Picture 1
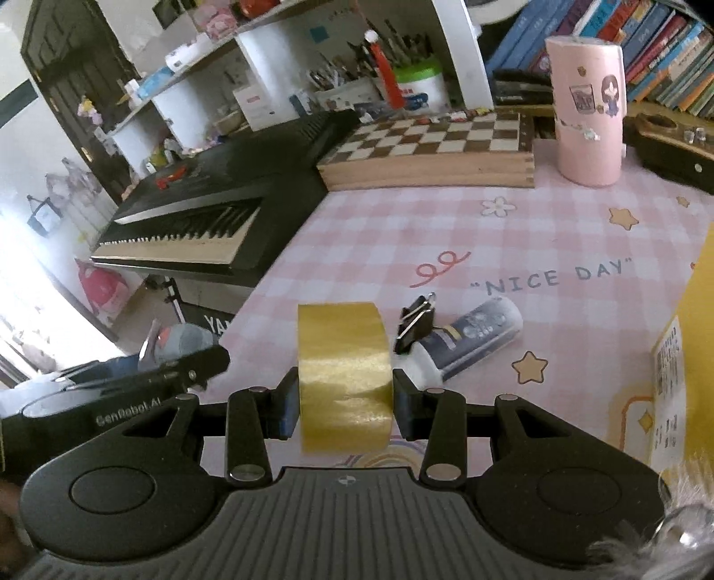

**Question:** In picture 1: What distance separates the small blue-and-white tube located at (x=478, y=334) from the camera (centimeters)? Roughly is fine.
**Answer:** 20 centimetres.

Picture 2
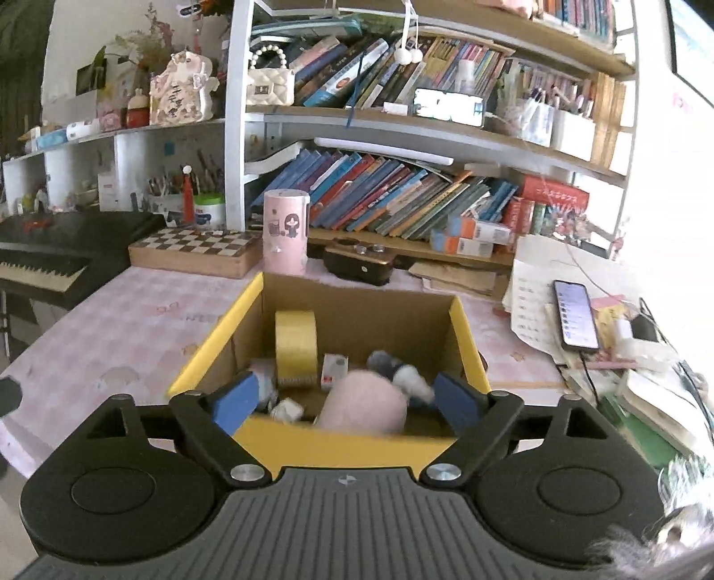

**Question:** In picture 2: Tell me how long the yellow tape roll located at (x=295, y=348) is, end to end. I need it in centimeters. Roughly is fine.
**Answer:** 8 centimetres.

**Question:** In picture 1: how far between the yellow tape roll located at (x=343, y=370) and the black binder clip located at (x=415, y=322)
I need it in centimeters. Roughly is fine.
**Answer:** 13 centimetres.

